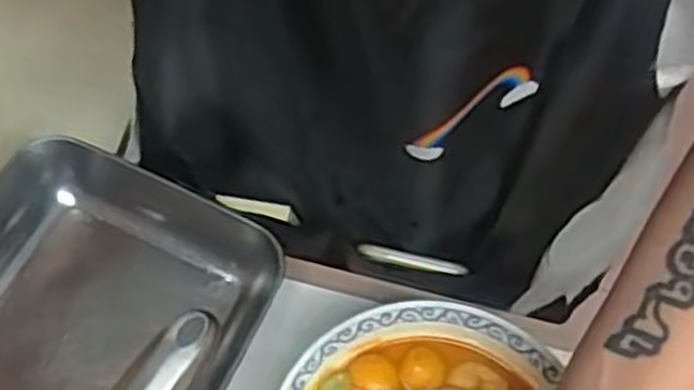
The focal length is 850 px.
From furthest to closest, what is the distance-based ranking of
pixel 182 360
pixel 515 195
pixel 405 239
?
pixel 405 239 > pixel 515 195 > pixel 182 360

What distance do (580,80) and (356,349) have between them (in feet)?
0.678

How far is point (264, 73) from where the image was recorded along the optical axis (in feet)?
1.349

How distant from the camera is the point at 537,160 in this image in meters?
0.438

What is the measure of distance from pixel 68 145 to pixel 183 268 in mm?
113

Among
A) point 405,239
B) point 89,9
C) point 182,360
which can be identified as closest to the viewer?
point 182,360

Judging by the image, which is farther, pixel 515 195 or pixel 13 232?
pixel 13 232

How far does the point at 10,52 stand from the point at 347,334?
433mm

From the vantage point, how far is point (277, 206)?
23.03 inches

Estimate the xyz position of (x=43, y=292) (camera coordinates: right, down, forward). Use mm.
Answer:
(-204, 66, 563)

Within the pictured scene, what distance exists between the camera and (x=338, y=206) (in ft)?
1.664

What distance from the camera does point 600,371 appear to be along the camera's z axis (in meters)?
0.383

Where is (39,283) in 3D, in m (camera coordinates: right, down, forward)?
(-0.209, 0.060, 0.567)

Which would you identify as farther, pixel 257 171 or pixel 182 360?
pixel 257 171

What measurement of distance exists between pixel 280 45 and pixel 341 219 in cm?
16.6

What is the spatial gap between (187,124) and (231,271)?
11.1cm

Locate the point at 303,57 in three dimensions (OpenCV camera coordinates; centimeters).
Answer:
(-1.9, -5.9, 37.8)

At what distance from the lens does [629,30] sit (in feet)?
1.148

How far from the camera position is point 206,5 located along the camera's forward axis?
1.272ft

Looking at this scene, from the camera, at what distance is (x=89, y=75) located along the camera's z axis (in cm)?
73.4

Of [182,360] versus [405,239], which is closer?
[182,360]

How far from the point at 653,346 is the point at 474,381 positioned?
0.144 meters

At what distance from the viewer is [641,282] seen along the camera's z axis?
1.303ft
